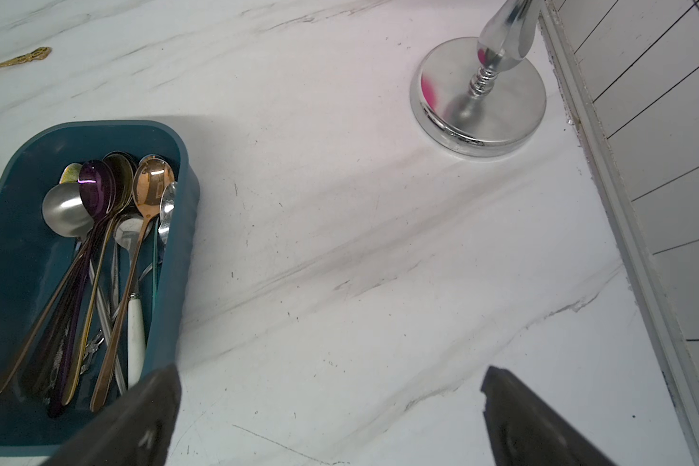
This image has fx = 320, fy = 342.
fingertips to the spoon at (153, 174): 30 cm
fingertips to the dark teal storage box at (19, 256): 35 cm
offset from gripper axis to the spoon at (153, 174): 18 cm to the left, 3 cm down
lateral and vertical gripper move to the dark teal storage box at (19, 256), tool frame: 29 cm to the left, 8 cm down
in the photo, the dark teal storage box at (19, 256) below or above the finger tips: above
